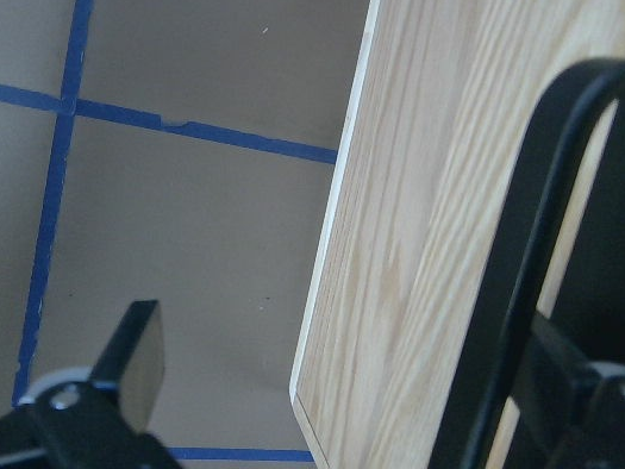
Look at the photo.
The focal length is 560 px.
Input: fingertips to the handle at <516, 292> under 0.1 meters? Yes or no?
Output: Yes.
